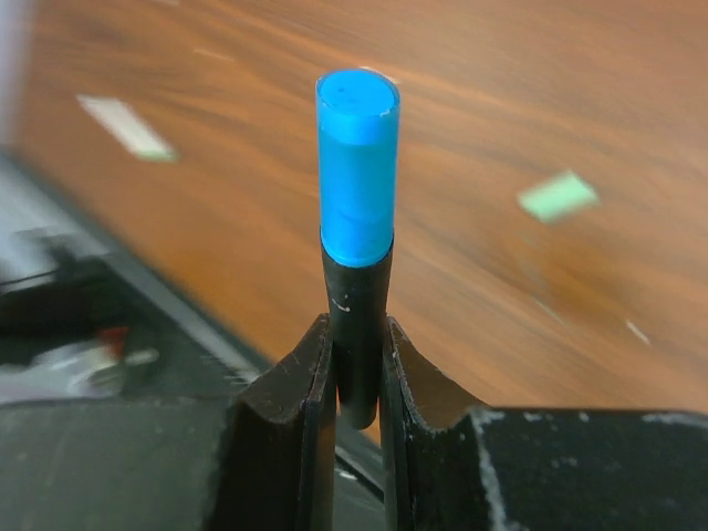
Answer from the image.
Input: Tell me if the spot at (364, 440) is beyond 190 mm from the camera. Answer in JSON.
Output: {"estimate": true}
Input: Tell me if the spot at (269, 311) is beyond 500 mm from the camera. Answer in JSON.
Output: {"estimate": false}
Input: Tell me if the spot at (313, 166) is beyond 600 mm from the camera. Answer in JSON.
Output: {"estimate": false}
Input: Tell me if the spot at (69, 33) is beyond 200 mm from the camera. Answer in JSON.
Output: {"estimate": true}
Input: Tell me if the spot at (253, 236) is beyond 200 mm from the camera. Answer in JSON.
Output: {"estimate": true}
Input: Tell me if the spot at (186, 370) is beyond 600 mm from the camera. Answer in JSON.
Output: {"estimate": false}
